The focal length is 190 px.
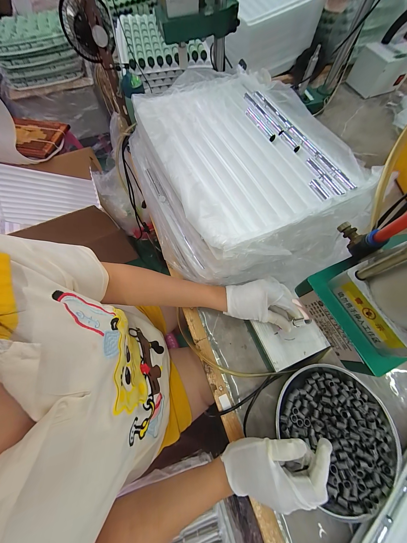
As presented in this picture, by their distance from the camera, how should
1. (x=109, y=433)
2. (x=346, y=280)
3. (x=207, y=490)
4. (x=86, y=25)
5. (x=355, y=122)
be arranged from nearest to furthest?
(x=346, y=280), (x=109, y=433), (x=207, y=490), (x=86, y=25), (x=355, y=122)

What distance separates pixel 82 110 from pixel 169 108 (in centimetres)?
136.4

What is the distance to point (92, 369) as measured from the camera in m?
0.211

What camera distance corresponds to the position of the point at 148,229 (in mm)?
853

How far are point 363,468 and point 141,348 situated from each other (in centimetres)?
42.3

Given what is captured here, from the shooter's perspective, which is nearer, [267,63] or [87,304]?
[87,304]

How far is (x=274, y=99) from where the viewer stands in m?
0.445

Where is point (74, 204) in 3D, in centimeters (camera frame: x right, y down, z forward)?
(-62.9, -32.9, 92.5)

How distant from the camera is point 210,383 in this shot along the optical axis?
1.177ft

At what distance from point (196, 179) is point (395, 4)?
3.266 ft

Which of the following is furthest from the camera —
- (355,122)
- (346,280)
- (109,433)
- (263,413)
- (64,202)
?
(64,202)

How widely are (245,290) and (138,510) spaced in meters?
0.368

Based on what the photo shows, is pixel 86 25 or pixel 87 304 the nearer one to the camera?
pixel 87 304

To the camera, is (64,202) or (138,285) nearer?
(138,285)

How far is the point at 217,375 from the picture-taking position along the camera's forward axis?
1.198ft

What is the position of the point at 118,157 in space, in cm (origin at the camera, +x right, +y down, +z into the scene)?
(-31.2, -41.8, 69.7)

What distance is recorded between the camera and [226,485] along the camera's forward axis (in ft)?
0.914

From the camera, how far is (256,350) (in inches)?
15.78

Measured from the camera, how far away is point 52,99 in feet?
3.991

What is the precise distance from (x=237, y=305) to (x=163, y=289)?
148 millimetres

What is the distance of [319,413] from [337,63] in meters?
0.991

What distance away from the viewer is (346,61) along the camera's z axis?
0.605m

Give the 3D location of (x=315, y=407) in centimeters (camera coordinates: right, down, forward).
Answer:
(20.8, 25.2, 35.0)
